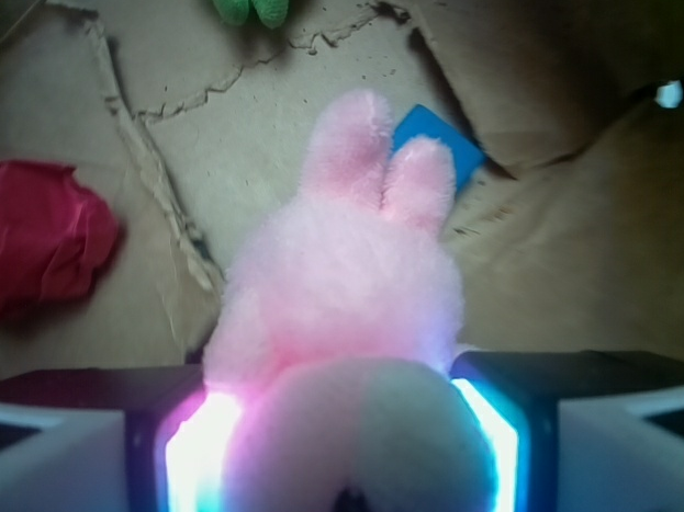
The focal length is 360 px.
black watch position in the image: No black watch visible
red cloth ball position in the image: x=45, y=241
